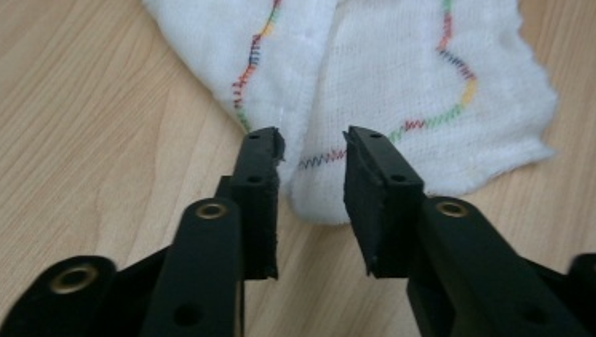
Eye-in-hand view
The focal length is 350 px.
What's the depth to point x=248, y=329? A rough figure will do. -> That's 12 cm.
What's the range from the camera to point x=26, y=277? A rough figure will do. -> Looks like 13 cm.
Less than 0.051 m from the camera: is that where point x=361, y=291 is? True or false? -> false
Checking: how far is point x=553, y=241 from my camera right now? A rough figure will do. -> I'd estimate 12 cm.
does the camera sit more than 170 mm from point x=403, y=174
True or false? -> false
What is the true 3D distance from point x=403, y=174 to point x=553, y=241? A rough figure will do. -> 8 cm or so.
